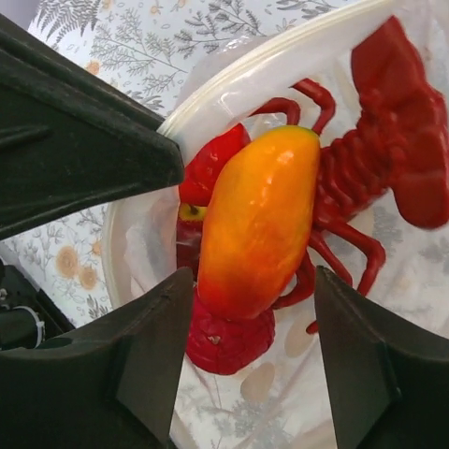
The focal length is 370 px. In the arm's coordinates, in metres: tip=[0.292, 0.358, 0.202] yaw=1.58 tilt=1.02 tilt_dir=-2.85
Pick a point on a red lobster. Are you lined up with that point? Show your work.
Red lobster: pixel (397, 150)
Where the gripper would land if lowered straight down: (280, 273)
Gap right in the picture ≈ 0.055 m
Gap up in the picture ≈ 0.045 m
Picture right, in the arm's axes = (cos(yaw), sin(yaw)) = (cos(1.58), sin(1.58)) = (-0.009, 1.000)
Picture up, in the arm's axes = (-sin(yaw), cos(yaw)) = (-1.000, -0.009)
Move = gap right × picture right + gap up × picture up = 0.055 × (-0.009, 1.000) + 0.045 × (-1.000, -0.009) = (-0.045, 0.055) m
Goal = tip + move = (0.292, 0.358) + (-0.045, 0.055) = (0.247, 0.413) m
Length of the move = √((-0.045)² + 0.055²) = 0.071 m
Lined up (within 0.02 m)? 0.071 ≥ 0.02, so no
